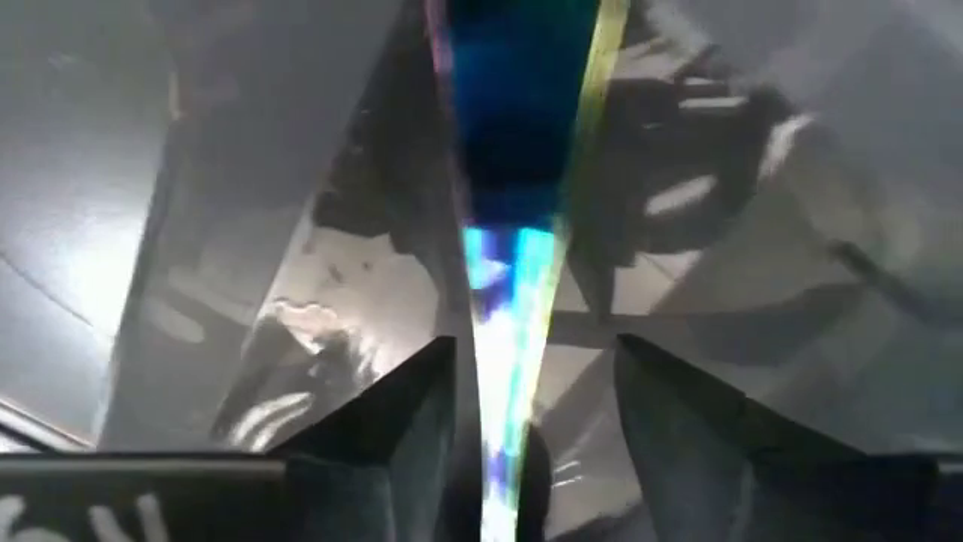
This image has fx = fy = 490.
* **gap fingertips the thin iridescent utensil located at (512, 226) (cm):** 3.0
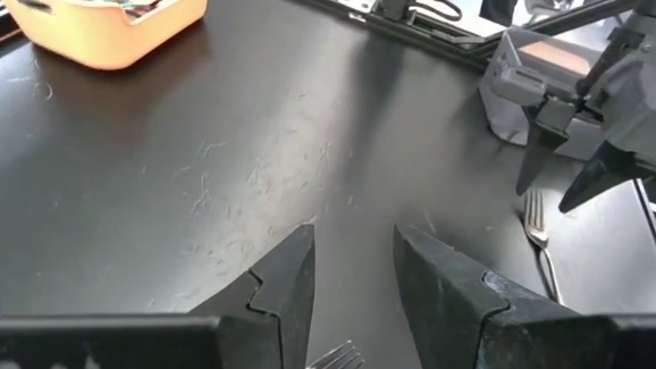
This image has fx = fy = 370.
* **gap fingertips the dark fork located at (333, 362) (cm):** 17.9
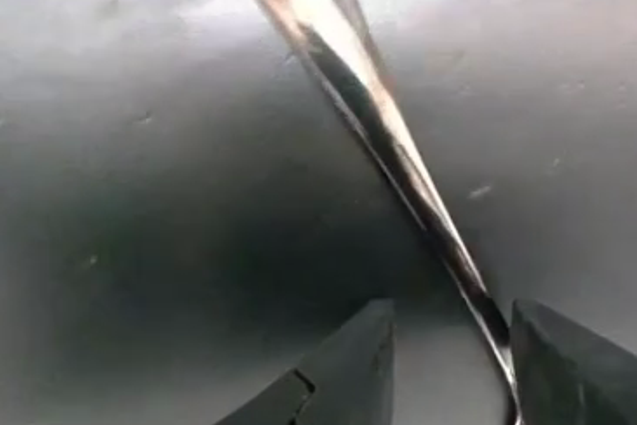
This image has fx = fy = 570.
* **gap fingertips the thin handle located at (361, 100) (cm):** 4.6
